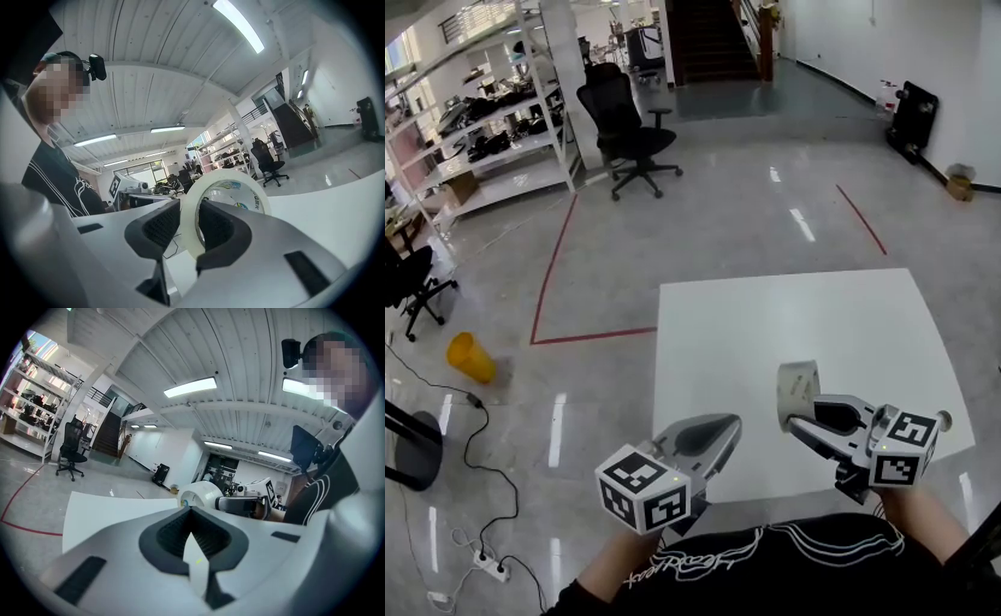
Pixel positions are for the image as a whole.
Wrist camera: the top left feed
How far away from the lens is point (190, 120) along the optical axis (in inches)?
134.31

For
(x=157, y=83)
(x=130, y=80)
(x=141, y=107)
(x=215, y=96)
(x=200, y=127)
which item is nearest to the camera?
(x=130, y=80)

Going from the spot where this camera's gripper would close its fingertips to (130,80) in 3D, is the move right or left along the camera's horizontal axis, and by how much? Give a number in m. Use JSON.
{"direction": "left", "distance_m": 1.074}

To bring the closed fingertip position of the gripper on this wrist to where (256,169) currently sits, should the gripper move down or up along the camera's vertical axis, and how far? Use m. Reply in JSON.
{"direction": "down", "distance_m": 0.416}

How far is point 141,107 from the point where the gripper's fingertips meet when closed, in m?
2.53

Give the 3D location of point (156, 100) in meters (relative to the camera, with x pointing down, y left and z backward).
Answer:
(-1.332, 0.836, -1.926)

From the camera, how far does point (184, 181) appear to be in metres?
2.85

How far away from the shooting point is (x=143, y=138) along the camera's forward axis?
343.1 centimetres

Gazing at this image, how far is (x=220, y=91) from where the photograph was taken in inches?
82.76

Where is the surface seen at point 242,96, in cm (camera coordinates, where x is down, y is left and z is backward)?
(-194.1, -170.0, -246.5)

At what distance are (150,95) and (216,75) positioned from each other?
1.61 meters

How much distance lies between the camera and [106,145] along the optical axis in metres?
2.68

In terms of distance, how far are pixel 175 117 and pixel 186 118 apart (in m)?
0.43

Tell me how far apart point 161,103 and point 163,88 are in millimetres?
489

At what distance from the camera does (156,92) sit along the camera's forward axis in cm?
172.5

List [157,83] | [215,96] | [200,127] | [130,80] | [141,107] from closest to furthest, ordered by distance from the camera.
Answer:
1. [130,80]
2. [157,83]
3. [141,107]
4. [215,96]
5. [200,127]

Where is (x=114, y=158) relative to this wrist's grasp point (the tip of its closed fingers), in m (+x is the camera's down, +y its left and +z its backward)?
(0.101, 3.523, -3.392)

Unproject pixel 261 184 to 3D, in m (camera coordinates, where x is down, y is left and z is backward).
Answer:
(0.810, -1.934, -2.033)

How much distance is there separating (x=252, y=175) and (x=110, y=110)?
440.0 centimetres

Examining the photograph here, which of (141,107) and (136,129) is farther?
(136,129)

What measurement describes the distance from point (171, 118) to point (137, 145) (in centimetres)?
206.9

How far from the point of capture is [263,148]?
2.03m

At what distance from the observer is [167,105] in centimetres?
225.9

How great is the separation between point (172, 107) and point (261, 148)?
106.01 inches

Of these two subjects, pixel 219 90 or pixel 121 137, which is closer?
pixel 219 90

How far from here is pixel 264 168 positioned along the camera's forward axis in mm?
1904

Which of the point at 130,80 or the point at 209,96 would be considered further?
the point at 209,96
